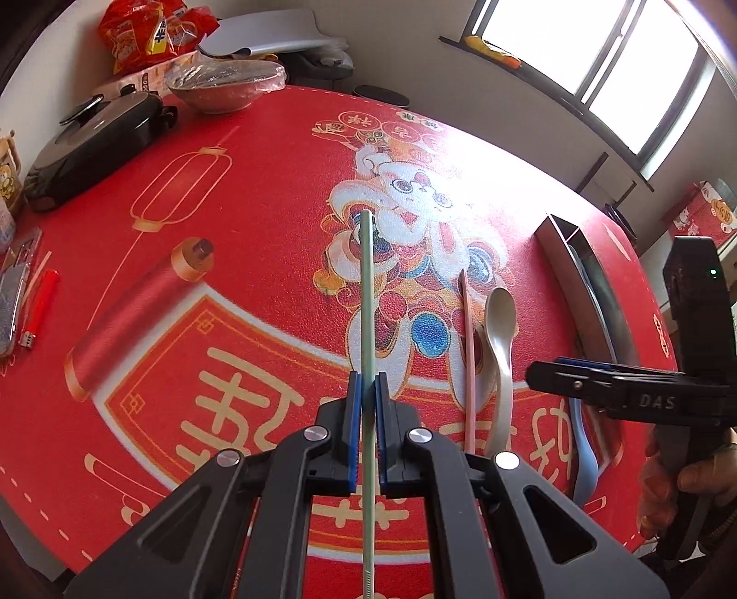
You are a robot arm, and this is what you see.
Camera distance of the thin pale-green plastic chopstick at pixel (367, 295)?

Maybe 6 inches.

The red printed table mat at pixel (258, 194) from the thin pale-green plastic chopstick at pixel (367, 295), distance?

~7 inches

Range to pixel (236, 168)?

I'd estimate 11 inches.

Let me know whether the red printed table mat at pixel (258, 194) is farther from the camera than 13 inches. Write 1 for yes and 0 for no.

0

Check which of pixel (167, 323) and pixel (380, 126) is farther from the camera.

Pixel (380, 126) is farther.

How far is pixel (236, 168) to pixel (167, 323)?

Somewhere around 8 inches.

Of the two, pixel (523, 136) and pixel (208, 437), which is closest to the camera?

I'd say pixel (208, 437).

